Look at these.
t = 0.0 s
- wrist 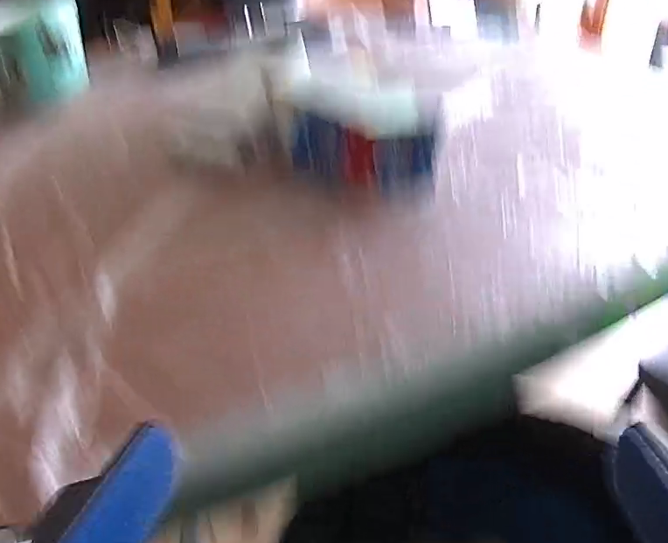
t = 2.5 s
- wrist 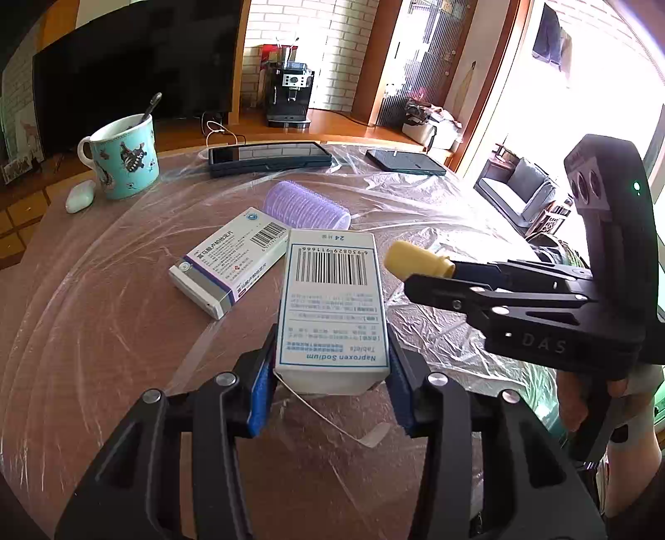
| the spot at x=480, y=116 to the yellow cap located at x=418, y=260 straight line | 1668 mm |
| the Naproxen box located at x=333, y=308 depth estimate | 104 mm |
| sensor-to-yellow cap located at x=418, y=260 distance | 161 mm |
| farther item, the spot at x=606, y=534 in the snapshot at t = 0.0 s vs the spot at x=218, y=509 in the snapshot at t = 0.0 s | the spot at x=606, y=534 in the snapshot at t = 0.0 s |
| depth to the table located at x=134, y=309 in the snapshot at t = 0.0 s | 228 mm |
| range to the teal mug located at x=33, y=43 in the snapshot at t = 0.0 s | 350 mm |
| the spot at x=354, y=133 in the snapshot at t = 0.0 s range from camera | 266 mm |
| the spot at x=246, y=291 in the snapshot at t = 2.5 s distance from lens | 175 mm |
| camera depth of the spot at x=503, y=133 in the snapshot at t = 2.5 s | 2136 mm |
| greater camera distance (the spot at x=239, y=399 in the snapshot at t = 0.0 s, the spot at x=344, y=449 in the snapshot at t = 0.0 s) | the spot at x=239, y=399 in the snapshot at t = 0.0 s |
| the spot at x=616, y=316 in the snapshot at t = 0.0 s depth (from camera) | 202 mm |
